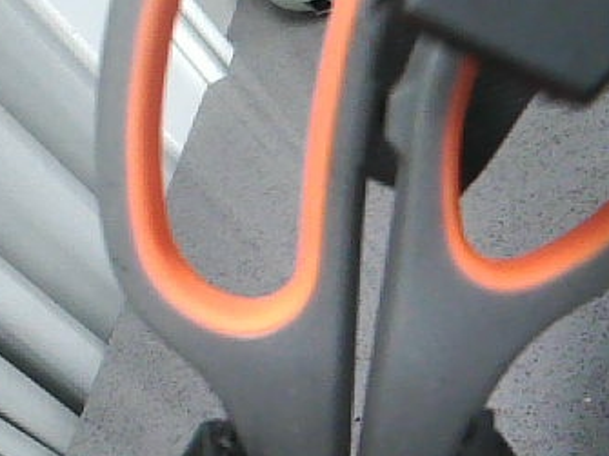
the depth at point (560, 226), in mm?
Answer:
Point (560, 226) sits 505 mm from the camera.
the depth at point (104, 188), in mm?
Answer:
Point (104, 188) sits 99 mm from the camera.
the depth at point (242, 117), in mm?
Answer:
Point (242, 117) sits 835 mm from the camera.
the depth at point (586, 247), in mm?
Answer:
Point (586, 247) sits 96 mm from the camera.
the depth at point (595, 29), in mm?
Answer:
Point (595, 29) sits 80 mm from the camera.
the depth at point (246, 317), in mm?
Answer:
Point (246, 317) sits 99 mm from the camera.
